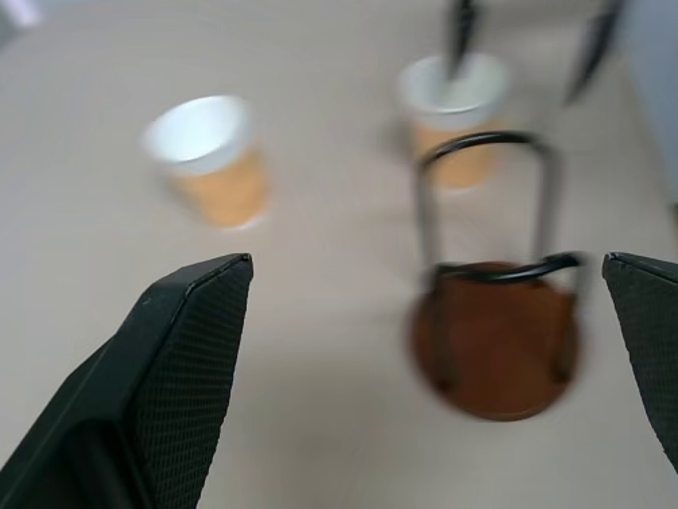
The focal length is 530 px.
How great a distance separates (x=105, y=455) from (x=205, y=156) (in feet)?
1.047

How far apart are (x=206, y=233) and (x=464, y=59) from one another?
0.768 feet

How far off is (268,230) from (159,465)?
0.354 m

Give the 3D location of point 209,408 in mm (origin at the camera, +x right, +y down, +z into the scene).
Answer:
(-19, 23, 81)

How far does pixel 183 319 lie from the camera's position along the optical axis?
2.88 inches

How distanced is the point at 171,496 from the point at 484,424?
0.250m

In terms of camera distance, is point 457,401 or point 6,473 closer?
point 6,473

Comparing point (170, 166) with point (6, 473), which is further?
point (170, 166)

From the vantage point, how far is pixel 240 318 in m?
0.099

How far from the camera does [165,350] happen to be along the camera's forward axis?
2.68 inches

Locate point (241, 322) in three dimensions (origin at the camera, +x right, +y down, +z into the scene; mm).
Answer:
(-17, 12, 99)

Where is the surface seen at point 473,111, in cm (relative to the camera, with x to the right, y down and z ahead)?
(9.0, -9.6, 34.5)

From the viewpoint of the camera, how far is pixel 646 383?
86mm

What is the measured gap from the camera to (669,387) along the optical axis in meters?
0.079

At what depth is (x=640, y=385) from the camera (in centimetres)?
8.8

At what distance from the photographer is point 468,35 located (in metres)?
0.336

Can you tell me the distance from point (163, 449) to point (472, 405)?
9.86 inches

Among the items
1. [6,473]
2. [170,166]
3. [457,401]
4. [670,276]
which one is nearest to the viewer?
[6,473]

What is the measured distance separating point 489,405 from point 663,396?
0.220 meters

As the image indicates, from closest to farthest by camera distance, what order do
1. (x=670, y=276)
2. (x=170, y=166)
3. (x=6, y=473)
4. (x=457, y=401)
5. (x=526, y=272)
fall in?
(x=6, y=473) < (x=670, y=276) < (x=526, y=272) < (x=457, y=401) < (x=170, y=166)

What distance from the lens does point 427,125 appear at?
0.361 meters

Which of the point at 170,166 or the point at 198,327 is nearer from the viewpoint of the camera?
the point at 198,327

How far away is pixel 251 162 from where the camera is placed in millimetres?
391
